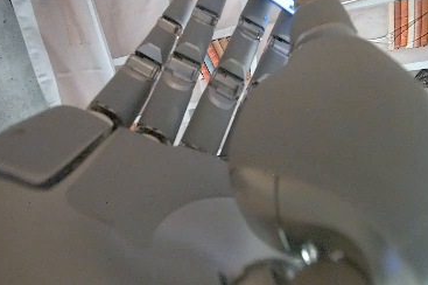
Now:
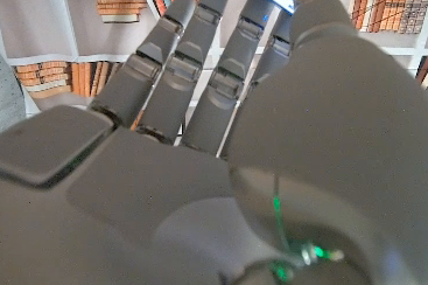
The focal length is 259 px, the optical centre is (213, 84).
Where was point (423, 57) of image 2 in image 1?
out of view
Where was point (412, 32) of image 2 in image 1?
out of view
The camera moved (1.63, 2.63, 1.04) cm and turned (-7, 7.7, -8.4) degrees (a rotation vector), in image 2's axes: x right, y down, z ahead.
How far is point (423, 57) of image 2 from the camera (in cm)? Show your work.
In image 1: out of view, so can't triangulate
Estimated depth ≈ 65.0 cm
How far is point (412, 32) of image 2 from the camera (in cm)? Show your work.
In image 1: out of view, so can't triangulate
Estimated depth ≈ 62.8 cm
